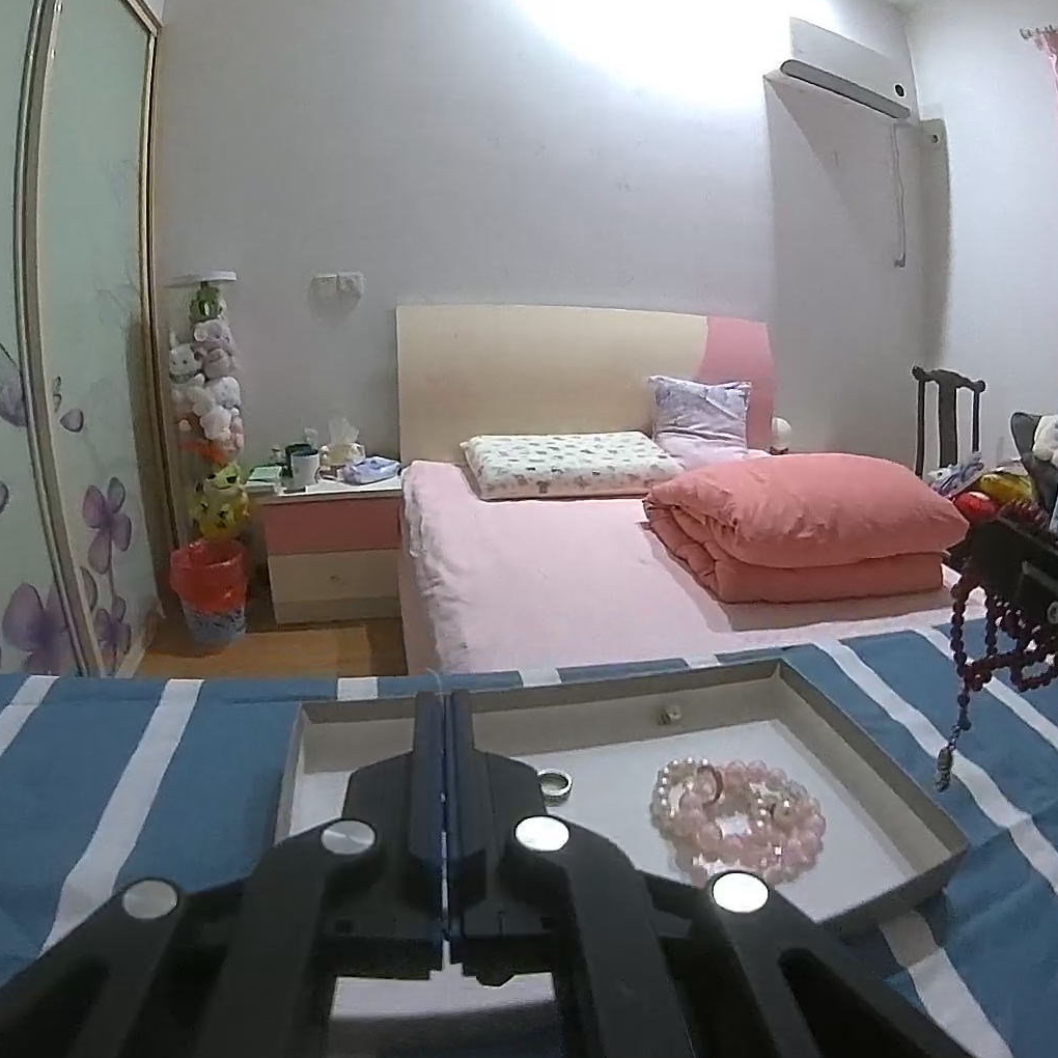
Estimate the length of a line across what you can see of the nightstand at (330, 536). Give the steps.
Real span ≈ 47.2 cm
Opposite edges: (327, 480), (336, 620)
Apparent span = √((336 - 327)² + (620 - 480)²) = 140 px
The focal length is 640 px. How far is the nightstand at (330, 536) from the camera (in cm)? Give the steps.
Depth = focal length × real span / apparent span = 640 × 47.2 / 140 = 215.8 cm
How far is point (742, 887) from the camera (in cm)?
6.6
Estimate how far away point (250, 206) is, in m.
1.97
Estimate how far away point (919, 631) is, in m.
0.48
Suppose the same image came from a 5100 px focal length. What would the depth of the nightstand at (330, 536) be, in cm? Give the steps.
Depth = focal length × real span / apparent span = 5100 × 47.2 / 140 = 1719.4 cm
